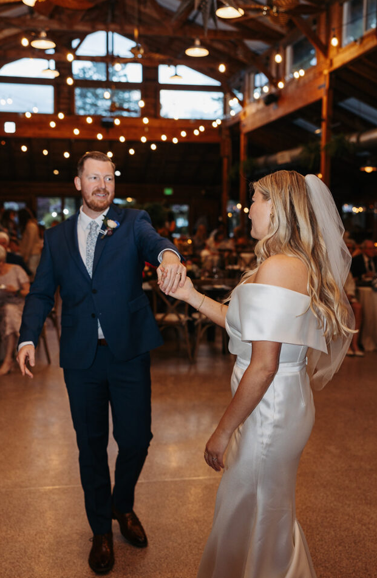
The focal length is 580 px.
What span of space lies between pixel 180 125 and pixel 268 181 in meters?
16.3

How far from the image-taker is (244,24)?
13165mm

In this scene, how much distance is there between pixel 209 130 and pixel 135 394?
16234 mm

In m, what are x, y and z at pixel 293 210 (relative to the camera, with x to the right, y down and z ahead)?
(0.33, -0.25, 1.82)

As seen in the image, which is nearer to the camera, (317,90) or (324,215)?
(324,215)

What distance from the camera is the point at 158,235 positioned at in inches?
95.4

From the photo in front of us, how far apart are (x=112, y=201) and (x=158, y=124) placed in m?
15.4

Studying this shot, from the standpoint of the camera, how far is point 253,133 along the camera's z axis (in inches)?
679

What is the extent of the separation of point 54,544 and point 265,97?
13.1 m

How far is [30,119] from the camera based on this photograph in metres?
16.8

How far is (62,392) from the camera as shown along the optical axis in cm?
527

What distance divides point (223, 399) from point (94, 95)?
15.0m

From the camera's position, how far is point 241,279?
2.09 metres

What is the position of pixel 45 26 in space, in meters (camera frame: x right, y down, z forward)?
(-3.14, -5.79, 12.80)

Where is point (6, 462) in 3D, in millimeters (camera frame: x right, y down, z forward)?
(-1143, 1090, 3663)

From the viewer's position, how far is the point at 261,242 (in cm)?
186

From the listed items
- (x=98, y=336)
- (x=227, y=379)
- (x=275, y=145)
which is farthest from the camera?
(x=275, y=145)

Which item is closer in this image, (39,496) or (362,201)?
(39,496)

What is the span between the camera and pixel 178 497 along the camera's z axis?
10.5ft

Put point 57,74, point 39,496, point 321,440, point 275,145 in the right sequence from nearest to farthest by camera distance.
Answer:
point 39,496, point 321,440, point 57,74, point 275,145

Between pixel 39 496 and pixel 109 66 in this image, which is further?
pixel 109 66

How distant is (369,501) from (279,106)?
12.2 m

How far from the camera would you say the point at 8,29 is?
31.3 feet
